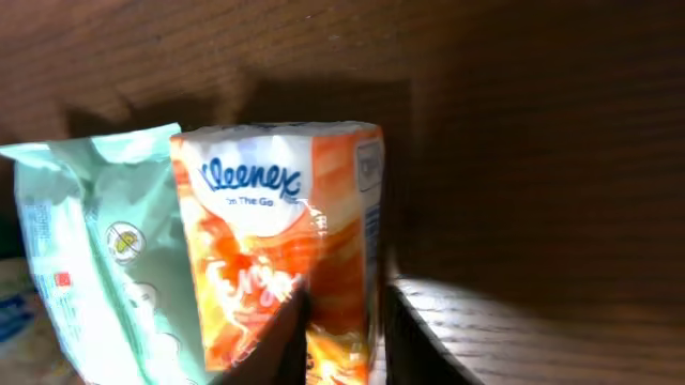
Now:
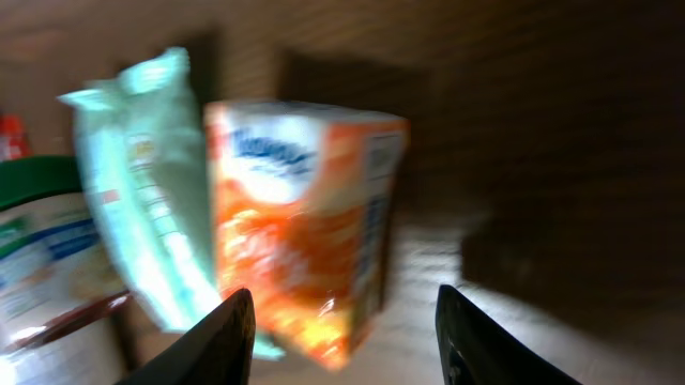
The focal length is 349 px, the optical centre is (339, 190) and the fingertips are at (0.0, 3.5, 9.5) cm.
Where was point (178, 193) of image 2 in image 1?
[165, 286]
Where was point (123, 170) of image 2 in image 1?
[90, 254]
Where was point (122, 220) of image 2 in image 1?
[81, 309]
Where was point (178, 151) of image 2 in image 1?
[164, 235]
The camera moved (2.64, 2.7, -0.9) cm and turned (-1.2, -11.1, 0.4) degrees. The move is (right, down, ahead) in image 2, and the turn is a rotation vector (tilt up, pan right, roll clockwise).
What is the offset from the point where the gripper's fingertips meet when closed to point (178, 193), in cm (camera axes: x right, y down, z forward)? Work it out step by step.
Match in image 1: (165, 286)
Lens distortion: small
With the camera's turn undone = (165, 286) rotated by (1.2, 11.1, -0.4) degrees = (244, 273)
Disparity in y = 273 - 193 = 80 px
Pixels from centre = 273 - 190 = 83 px
Depth = (focal length · move down - pixels from centre · move ahead) / disparity = (349 · 2.7 - 83 · (-0.9)) / 80 = (942.3 - (-74.7)) / 80 = 1017 / 80 = 12.7 cm
Right of the camera = (x - centre x) · depth / focal length = (178 - 339) · 12.7 / 349 = -5.9 cm
Down from the camera = (y - centre y) · depth / focal length = (193 - 190) · 12.7 / 349 = 0.1 cm
Offset = (right, down, depth) - fingertips = (-5.9, 0.1, 12.7) - (0.0, 3.5, 9.5) = (-5.9, -3.4, 3.2) cm
Between the fingers? no
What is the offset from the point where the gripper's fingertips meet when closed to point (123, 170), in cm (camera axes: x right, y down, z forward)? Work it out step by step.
Match in image 1: (90, 254)
Lens distortion: small
With the camera's turn undone = (90, 254) rotated by (1.2, 11.1, -0.4) degrees = (182, 241)
Disparity in y = 241 - 170 = 71 px
Pixels from centre = 241 - 190 = 51 px
Depth = (focal length · move down - pixels from centre · move ahead) / disparity = (349 · 2.7 - 51 · (-0.9)) / 71 = (942.3 - (-45.9)) / 71 = 988.2 / 71 = 13.9 cm
Right of the camera = (x - centre x) · depth / focal length = (123 - 339) · 13.9 / 349 = -8.6 cm
Down from the camera = (y - centre y) · depth / focal length = (170 - 190) · 13.9 / 349 = -0.8 cm
Offset = (right, down, depth) - fingertips = (-8.6, -0.8, 13.9) - (0.0, 3.5, 9.5) = (-8.6, -4.3, 4.4) cm
Between the fingers? no
